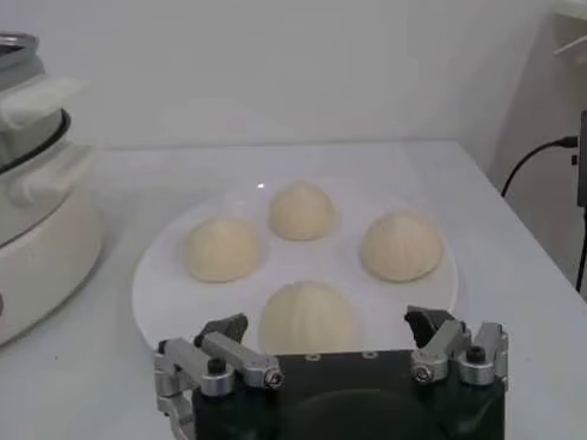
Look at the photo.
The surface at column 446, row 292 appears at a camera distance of 36.4 cm.
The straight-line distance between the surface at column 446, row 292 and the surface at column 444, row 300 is 1.2 cm.
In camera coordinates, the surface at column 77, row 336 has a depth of 36.1 cm.
